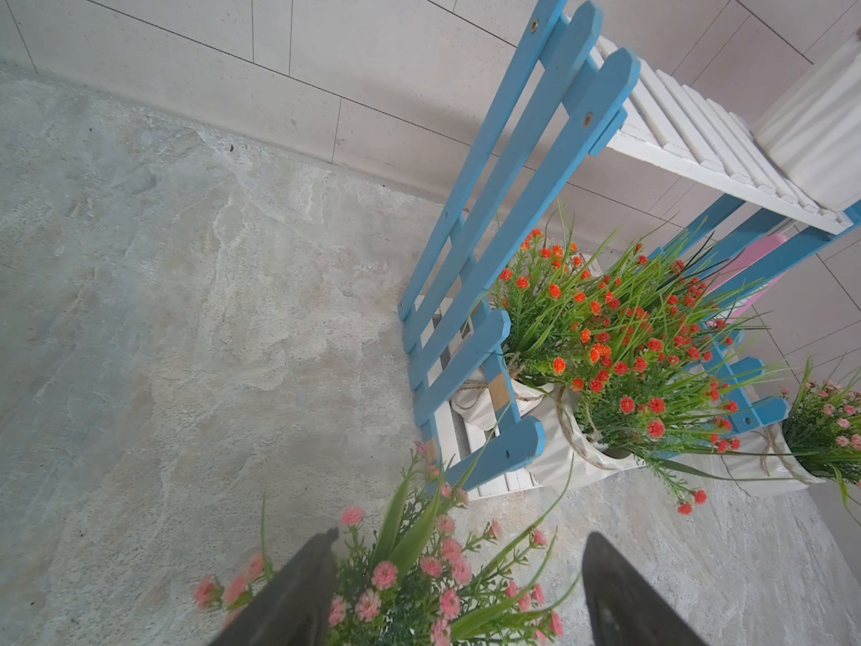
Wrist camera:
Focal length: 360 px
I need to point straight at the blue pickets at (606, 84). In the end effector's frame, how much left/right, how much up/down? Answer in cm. 6.2 cm to the right, 10.7 cm up
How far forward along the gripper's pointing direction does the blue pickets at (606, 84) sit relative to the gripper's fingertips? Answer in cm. 12.3 cm
